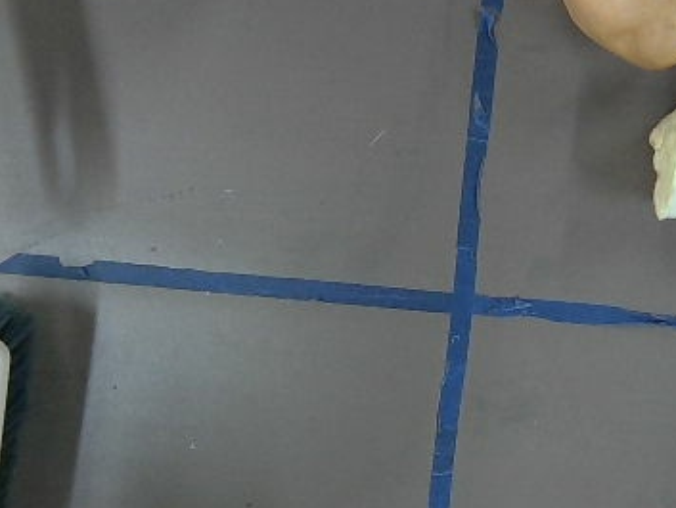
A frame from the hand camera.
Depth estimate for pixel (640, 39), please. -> 35.9 centimetres
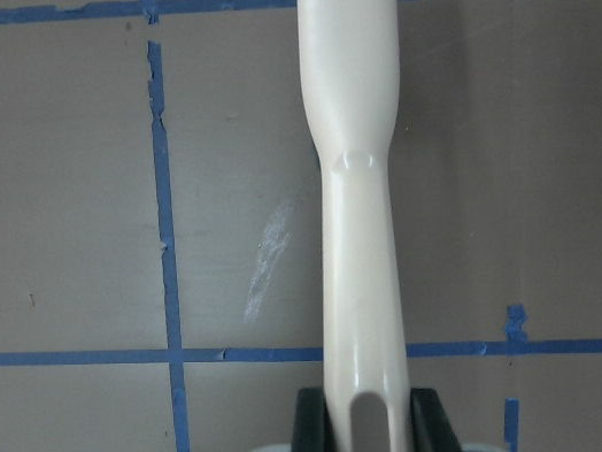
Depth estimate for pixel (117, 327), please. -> 39.0 centimetres
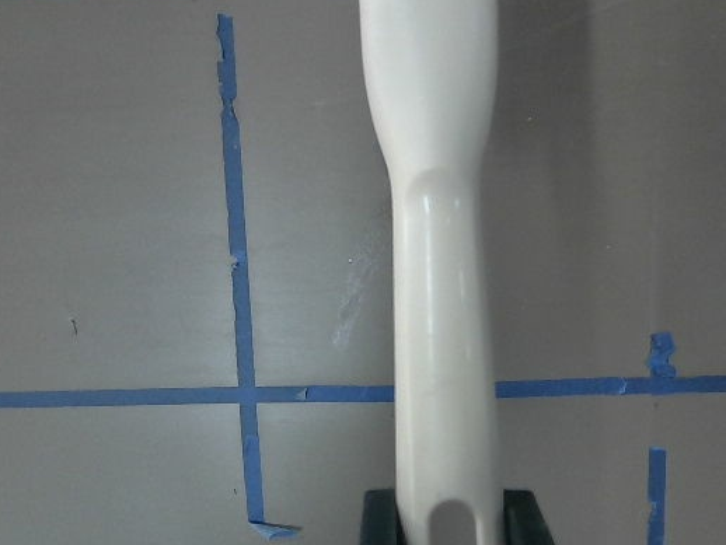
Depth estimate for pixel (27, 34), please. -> 38.3 centimetres
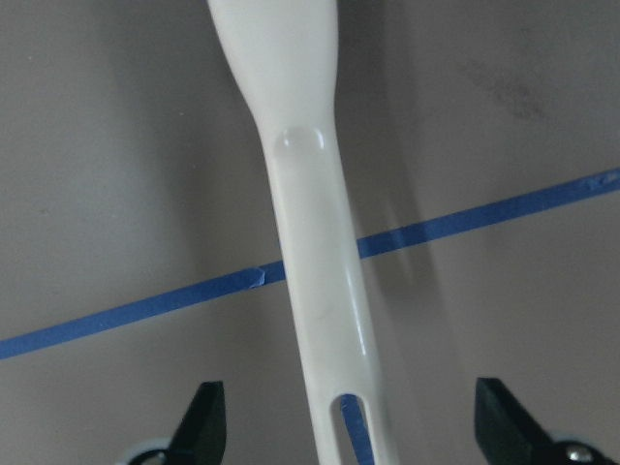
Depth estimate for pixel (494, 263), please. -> 20.9 centimetres
